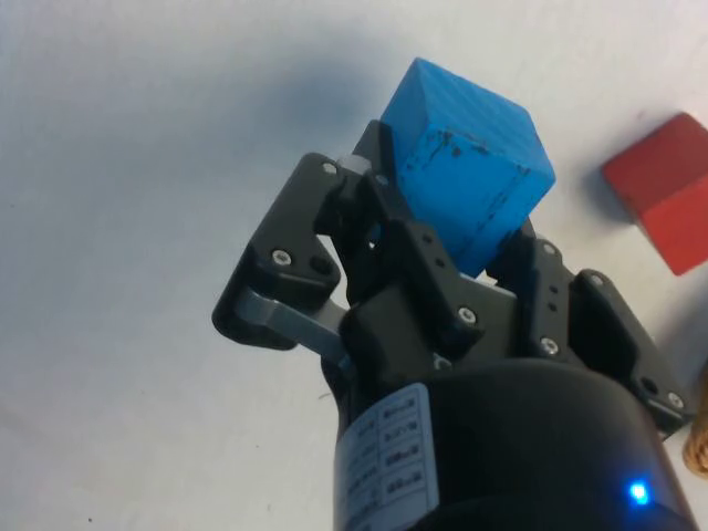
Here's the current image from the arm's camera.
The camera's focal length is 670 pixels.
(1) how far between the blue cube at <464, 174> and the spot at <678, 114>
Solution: Approximately 8 inches.
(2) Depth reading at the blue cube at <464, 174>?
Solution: Roughly 8 inches from the viewpoint.
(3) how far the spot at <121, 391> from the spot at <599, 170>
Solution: Close to 12 inches.
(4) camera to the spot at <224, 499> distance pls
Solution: Estimated at 20 inches.
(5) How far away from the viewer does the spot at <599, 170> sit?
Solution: The spot at <599, 170> sits about 14 inches away.
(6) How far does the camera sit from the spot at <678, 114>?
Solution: Somewhere near 13 inches.
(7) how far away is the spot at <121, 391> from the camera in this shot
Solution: Maybe 17 inches.
